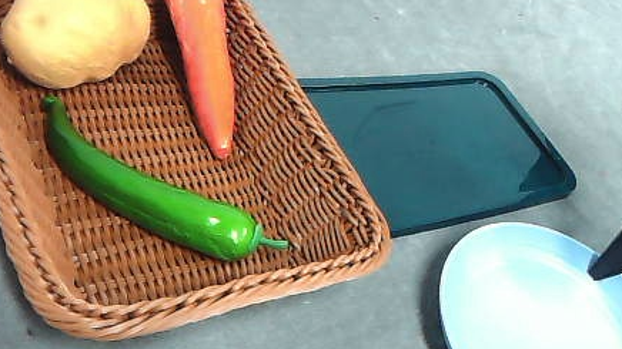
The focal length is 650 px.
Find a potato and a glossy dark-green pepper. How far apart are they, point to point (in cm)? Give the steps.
Potato: pixel (74, 29), depth ≈ 38.5 cm
Glossy dark-green pepper: pixel (151, 200), depth ≈ 36.0 cm
Gap in the image plane ≈ 11.7 cm
Depth gap = 38.5 - 36.0 = 2.5 cm
Straight-line distance = √(gap in the image plane² + depth gap²) = √(11.7² + 2.5²) = 12.0 cm
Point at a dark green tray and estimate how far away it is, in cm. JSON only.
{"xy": [438, 147], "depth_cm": 56.2}
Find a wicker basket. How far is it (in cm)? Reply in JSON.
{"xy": [210, 302], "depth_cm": 31.2}
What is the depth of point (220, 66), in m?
0.43
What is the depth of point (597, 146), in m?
0.68
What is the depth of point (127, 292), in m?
0.35
